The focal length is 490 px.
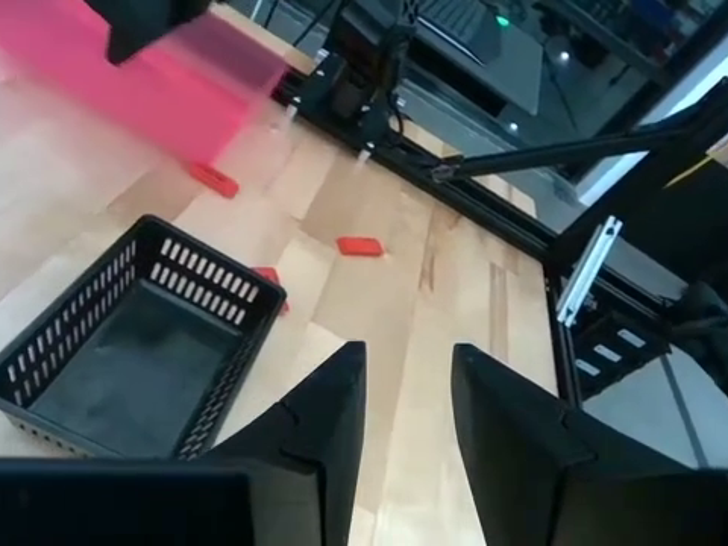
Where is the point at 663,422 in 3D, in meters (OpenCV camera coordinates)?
(1.433, 0.716, 2.331)

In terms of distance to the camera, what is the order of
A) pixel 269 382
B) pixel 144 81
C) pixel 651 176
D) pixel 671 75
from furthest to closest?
pixel 671 75 > pixel 651 176 > pixel 144 81 > pixel 269 382

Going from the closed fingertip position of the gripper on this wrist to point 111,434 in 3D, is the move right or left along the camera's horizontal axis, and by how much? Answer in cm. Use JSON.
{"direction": "left", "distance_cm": 16.0}

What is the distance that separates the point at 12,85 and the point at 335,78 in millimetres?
353

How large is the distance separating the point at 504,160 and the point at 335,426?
622mm

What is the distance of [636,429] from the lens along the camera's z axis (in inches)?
85.39

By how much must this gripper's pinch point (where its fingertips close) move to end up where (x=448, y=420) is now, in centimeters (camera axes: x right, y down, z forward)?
(6.5, 11.0, 32.2)

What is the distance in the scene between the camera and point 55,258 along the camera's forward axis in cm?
34.6

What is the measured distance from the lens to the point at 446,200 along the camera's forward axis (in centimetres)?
68.8

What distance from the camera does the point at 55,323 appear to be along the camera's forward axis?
272 millimetres

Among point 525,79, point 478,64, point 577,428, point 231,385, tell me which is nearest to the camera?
point 577,428

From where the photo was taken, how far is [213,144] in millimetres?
480

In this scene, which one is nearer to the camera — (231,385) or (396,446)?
(231,385)

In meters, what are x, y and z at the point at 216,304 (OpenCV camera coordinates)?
(-0.112, 0.024, 0.370)

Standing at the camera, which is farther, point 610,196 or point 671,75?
point 671,75

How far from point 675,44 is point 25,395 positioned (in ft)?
13.329

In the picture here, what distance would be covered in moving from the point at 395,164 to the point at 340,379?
61.0 centimetres

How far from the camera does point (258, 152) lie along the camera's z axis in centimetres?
55.2

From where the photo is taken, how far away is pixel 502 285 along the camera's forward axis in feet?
2.060

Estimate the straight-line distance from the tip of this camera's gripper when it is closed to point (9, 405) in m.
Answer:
0.216

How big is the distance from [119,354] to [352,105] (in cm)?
43.0

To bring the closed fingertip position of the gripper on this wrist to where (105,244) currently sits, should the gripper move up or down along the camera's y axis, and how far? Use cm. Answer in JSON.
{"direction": "up", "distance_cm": 4.2}

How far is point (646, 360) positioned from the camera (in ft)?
2.535

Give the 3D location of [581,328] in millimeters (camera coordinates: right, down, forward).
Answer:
(339, 86, 763)

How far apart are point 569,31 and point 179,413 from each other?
391.0 centimetres

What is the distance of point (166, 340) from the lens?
34.6 centimetres
